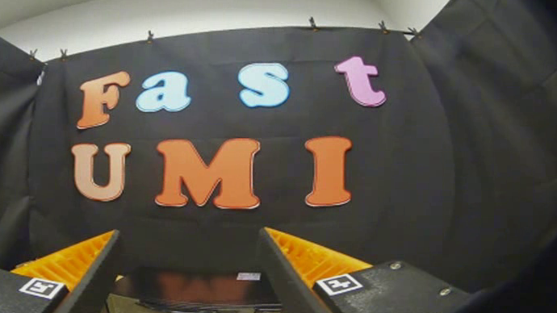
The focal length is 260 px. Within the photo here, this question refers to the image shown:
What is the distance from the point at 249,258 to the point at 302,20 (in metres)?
2.322

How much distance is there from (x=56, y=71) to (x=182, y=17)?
1.424 metres

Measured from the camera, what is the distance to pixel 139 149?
2.969 feet

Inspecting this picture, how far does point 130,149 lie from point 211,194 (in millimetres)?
383

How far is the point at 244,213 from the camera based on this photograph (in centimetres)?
89.2

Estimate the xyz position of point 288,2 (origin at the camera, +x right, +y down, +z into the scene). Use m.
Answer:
(0.236, -1.732, 2.236)

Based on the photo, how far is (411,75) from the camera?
1106mm

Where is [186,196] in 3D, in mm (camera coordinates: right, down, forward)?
(-317, 166, 884)

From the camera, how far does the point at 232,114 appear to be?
3.145 feet

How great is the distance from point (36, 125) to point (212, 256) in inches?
44.25

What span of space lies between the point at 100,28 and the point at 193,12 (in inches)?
36.29

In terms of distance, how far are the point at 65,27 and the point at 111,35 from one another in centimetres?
65.8

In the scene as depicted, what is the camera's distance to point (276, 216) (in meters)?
0.897

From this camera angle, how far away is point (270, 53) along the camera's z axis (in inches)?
40.81

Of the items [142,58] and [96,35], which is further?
[96,35]

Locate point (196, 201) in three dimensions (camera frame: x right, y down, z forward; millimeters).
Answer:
(-280, 183, 882)

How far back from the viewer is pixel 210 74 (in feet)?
3.252

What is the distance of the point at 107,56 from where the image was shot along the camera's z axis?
990mm

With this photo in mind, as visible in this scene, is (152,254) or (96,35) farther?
(96,35)

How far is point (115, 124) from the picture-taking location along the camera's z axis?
920mm

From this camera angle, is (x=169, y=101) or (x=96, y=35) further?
(x=96, y=35)
